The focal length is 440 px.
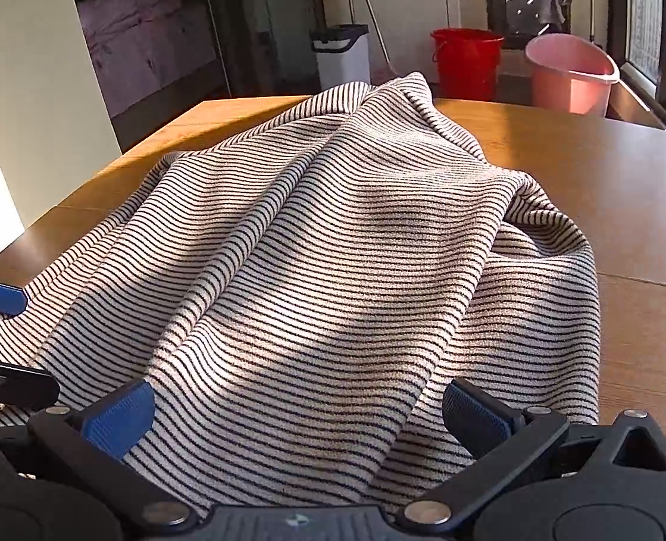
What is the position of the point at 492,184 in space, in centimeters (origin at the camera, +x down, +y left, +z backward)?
(-4.8, -8.9, -23.3)

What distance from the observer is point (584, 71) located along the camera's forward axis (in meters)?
1.615

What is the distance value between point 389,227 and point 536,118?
0.261 meters

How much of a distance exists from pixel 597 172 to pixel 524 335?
0.201m

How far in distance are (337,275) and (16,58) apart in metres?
0.766

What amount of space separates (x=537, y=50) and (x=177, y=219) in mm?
1957

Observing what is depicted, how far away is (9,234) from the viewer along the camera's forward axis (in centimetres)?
41.2

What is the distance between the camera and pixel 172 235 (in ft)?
0.839

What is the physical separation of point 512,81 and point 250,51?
1348 millimetres

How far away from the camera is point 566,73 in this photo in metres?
1.404

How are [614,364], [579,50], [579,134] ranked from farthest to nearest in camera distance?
[579,50] → [579,134] → [614,364]

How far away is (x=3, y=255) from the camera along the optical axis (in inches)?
12.99

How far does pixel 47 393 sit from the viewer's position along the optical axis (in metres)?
0.158

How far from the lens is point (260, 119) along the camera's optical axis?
1.511ft

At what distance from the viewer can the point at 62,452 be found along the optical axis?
63 millimetres

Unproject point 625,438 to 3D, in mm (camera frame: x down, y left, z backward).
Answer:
(32, -58, -69)

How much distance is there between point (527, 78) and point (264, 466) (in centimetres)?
238.2

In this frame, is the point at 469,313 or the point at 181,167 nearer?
the point at 469,313

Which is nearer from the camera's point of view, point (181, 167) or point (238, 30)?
point (181, 167)

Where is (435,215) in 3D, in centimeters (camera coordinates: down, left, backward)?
(-2.8, -5.3, -22.4)

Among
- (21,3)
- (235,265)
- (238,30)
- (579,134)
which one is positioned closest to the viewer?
(235,265)

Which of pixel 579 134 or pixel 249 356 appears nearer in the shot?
pixel 249 356

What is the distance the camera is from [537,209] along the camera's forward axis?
237mm
